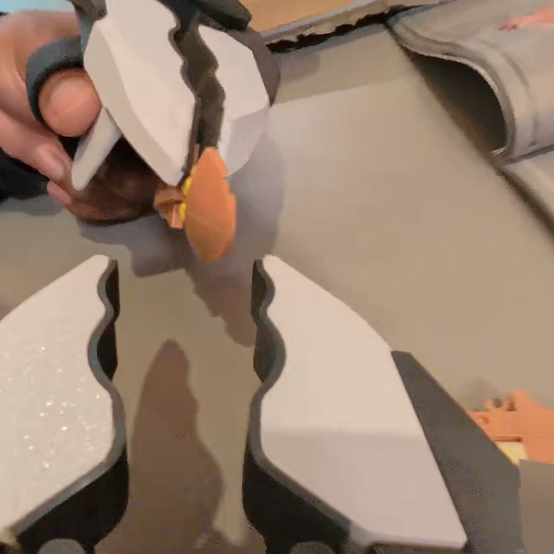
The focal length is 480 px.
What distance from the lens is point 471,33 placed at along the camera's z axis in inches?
9.69

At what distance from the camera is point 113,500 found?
0.068m

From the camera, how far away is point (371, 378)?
0.091 metres

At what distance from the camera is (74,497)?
0.200 feet

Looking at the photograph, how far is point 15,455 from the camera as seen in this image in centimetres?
6.4

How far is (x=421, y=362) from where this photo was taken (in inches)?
7.26

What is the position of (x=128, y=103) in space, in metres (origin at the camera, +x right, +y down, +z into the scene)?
(-0.042, -0.047, 0.128)

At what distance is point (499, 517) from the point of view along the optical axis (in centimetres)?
7.1

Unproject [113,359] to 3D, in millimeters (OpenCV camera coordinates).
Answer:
(-38, 19, 103)

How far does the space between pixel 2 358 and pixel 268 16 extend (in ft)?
1.067

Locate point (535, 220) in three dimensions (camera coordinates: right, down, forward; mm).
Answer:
(95, -20, 210)

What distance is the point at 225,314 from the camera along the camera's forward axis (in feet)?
0.694

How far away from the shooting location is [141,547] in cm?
16.0
